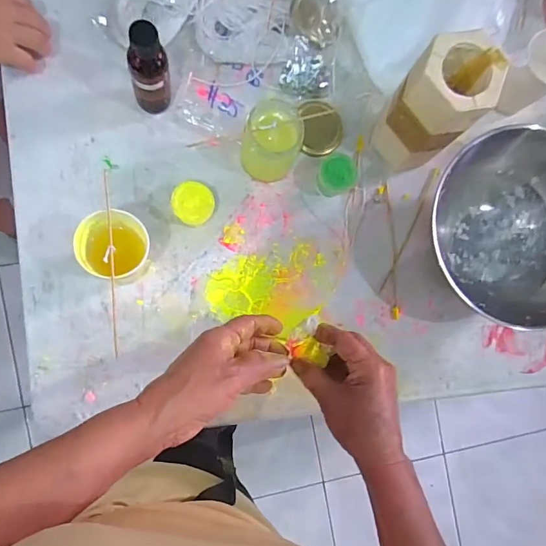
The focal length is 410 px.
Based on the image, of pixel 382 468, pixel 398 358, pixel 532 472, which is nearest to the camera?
pixel 382 468

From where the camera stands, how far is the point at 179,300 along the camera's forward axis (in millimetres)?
521

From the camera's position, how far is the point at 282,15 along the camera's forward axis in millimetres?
577

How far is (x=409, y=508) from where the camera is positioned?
0.325 meters

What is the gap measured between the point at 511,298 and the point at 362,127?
30.2 centimetres

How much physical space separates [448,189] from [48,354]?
52.7cm

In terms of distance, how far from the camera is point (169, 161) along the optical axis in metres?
0.547

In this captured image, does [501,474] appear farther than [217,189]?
Yes

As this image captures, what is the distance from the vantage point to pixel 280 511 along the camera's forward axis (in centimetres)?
111.3

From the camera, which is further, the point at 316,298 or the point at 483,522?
the point at 483,522

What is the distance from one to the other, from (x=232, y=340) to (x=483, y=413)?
1255mm

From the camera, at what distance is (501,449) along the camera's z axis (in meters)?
1.316

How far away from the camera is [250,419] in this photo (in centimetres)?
50.9

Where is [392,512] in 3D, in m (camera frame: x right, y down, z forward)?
(0.102, 0.204, 0.326)

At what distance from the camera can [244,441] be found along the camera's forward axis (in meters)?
1.227

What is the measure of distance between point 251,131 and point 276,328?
0.240 meters

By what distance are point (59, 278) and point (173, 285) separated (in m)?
0.136

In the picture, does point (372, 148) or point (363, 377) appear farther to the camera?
point (372, 148)

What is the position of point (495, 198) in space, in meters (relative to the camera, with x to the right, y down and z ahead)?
(0.297, -0.094, 0.583)

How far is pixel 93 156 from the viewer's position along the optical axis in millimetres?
530

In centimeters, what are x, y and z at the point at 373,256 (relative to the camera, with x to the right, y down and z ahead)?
(13.6, -1.8, 57.4)

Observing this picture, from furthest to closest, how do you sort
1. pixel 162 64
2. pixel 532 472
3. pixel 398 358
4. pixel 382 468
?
pixel 532 472, pixel 398 358, pixel 162 64, pixel 382 468

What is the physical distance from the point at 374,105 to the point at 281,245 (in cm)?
23.0
